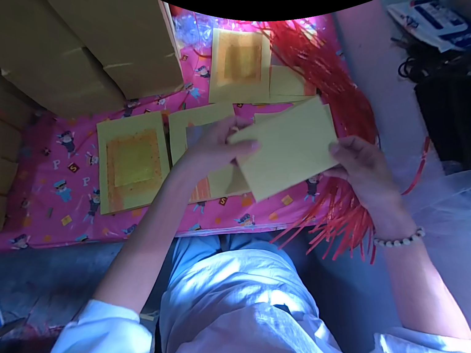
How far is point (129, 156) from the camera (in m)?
0.462
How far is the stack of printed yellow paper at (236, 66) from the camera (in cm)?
54.8
